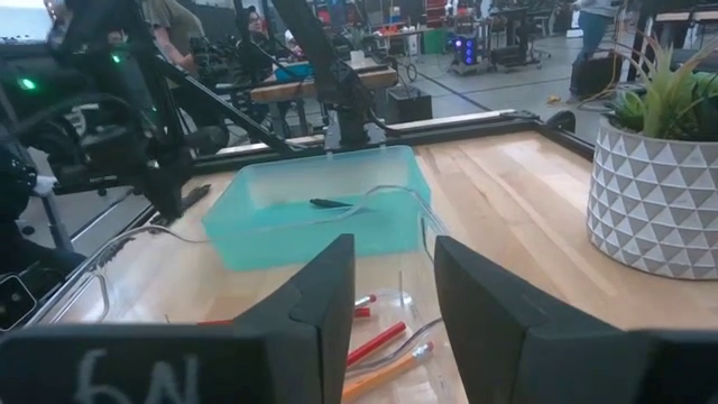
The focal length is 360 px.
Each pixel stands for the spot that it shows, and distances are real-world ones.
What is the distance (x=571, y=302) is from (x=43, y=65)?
54.4 cm

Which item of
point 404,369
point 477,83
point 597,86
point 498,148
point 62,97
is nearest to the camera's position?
point 404,369

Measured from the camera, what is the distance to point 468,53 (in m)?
4.537

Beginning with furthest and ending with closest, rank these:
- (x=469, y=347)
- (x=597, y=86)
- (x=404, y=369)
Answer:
(x=597, y=86)
(x=404, y=369)
(x=469, y=347)

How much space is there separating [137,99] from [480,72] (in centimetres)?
466.1

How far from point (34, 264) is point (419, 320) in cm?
44.0

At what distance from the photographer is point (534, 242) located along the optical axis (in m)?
0.398

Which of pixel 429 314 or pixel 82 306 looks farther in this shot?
pixel 82 306

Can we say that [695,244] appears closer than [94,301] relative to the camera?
Yes

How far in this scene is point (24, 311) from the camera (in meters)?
0.368

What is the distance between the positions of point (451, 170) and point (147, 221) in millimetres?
506

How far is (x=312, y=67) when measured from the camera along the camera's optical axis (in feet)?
2.142

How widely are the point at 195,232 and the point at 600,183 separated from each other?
0.505 meters

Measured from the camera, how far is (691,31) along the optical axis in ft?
9.248

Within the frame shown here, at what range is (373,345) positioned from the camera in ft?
0.944

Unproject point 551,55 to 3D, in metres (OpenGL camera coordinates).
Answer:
(2.380, 1.797, -4.448)

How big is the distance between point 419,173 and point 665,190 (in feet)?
0.790

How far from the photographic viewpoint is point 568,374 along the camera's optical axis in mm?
45

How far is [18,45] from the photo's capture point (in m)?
0.351

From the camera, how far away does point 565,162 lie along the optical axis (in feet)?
1.927

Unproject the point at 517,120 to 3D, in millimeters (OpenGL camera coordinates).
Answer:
(333, 168, -757)

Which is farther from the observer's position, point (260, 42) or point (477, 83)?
point (477, 83)

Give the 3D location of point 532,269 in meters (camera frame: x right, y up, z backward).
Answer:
(0.172, -0.068, -0.357)
